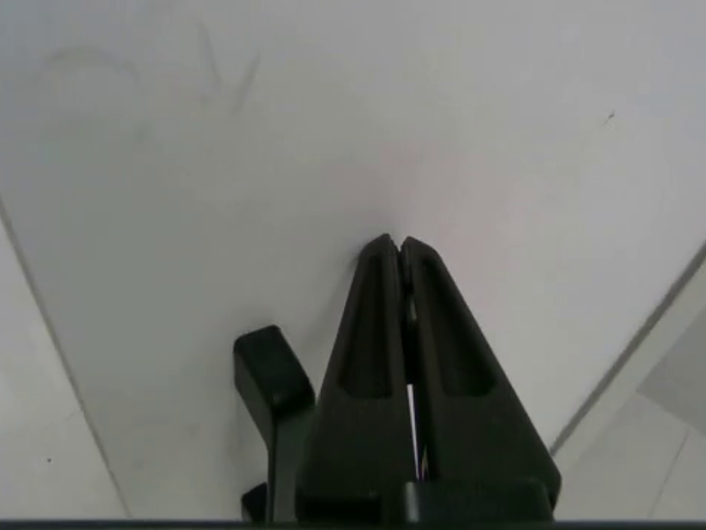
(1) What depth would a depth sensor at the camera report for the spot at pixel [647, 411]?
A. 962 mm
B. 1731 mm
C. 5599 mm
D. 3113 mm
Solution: A.
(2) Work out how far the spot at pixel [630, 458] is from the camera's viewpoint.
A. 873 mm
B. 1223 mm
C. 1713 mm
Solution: A.
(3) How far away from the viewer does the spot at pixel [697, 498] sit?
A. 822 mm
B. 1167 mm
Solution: A.
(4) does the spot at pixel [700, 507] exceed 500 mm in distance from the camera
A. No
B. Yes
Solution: B.
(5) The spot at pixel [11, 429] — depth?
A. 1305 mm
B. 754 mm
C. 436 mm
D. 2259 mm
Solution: B.
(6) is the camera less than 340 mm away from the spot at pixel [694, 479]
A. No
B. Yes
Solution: A.
